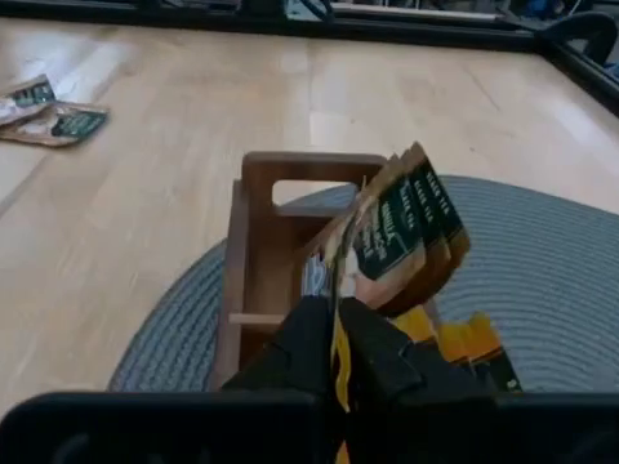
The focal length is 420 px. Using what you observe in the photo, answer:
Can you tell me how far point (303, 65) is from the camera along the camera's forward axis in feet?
1.523

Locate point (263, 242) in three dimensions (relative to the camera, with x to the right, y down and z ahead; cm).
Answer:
(-2.3, 0.5, 21.0)

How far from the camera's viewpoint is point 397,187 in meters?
0.164

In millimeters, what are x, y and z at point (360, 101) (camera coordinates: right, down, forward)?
(48, -125, 403)

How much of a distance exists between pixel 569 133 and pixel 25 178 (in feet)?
1.460

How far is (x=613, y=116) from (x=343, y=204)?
33.3cm

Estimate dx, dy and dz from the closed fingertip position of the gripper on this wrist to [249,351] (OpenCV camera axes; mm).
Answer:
(-24, 21, 28)

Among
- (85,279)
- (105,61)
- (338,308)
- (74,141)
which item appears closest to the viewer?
(338,308)

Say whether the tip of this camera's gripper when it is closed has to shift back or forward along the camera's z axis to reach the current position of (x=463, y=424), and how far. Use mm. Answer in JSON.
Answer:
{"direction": "back", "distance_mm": 67}

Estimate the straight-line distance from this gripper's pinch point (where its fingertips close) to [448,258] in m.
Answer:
0.043

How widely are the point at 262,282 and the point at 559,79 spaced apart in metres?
0.473

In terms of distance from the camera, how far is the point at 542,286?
0.774 feet

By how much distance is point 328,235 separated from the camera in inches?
7.55

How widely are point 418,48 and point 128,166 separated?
41.5 centimetres

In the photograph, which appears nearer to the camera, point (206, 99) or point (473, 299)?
point (473, 299)

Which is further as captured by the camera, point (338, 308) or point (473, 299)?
point (473, 299)

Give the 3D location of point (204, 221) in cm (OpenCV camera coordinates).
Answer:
(-6.5, -0.7, 25.3)

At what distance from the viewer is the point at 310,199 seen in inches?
10.86

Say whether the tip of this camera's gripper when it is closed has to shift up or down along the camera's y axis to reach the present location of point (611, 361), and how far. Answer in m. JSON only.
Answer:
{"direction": "down", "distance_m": 0.042}

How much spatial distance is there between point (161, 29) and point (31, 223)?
381 mm

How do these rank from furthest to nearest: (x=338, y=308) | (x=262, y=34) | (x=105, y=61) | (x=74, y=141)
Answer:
(x=262, y=34), (x=105, y=61), (x=74, y=141), (x=338, y=308)

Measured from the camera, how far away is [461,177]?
0.313m

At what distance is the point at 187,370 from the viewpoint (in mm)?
176

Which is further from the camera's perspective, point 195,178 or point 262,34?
point 262,34

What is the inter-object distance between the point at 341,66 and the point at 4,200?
0.357 m

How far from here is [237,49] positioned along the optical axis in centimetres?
48.2

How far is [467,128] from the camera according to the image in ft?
1.244
